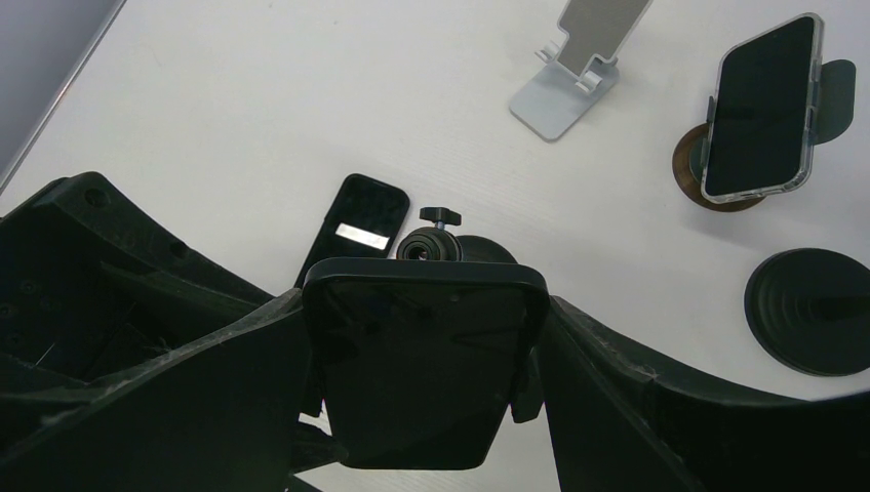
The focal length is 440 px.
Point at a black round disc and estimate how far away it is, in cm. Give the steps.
Location: (811, 308)
Edge pixels: (807, 248), (807, 373)
Apparent size = 373 - 248 = 125 px
True size ~ 11.0 cm
Distance from the camera = focal length * true size / apparent size = 440 * 11.0 / 125 = 38.7 cm
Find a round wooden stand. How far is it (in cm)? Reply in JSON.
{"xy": [683, 160], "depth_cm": 43.4}
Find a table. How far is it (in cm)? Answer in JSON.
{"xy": [277, 133], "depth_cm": 50.0}
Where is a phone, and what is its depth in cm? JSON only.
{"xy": [421, 359], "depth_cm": 14.0}
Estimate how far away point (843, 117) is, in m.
0.30
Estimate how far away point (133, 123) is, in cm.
52.7
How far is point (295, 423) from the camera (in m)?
0.12
